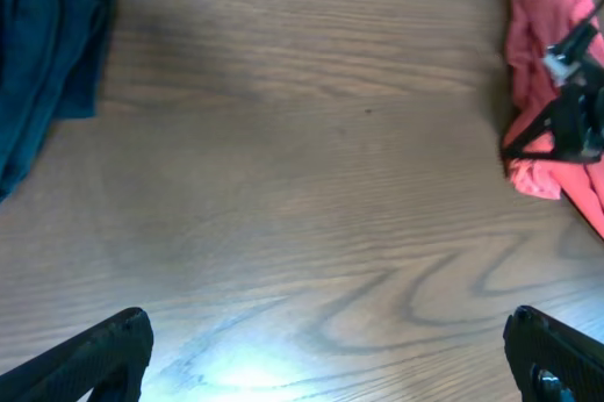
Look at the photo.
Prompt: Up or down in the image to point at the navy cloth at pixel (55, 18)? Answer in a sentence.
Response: To be aimed dead at the navy cloth, I should move in my camera view up.

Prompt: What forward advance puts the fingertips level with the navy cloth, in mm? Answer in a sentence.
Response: Counting only the direction the gripper points, the navy cloth is ahead of the jaw tips by 200 mm.

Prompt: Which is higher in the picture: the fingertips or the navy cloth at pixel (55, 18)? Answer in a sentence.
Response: The navy cloth at pixel (55, 18) is higher in the picture.

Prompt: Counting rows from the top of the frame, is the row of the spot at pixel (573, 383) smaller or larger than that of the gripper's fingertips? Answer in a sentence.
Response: The row number is larger for the spot at pixel (573, 383).

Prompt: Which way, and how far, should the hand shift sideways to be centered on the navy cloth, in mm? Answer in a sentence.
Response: With respect to the gripper tips, the lateral displacement of the navy cloth is 180 mm to the left.

